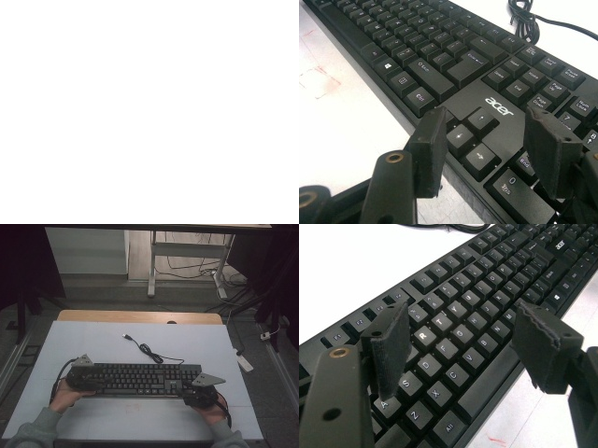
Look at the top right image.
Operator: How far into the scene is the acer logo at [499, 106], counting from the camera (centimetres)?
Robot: The camera is 14.5 cm from the acer logo at [499, 106].
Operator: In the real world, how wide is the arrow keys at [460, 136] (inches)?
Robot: It's about 0.7 in across.
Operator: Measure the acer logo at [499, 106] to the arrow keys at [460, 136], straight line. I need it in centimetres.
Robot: Straight line: 3.7 cm.
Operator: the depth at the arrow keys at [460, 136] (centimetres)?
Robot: I'd say 12.8 cm.
